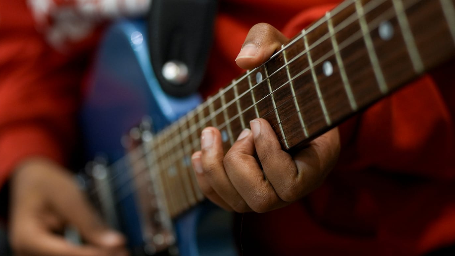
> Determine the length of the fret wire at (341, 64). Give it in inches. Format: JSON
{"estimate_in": 2}
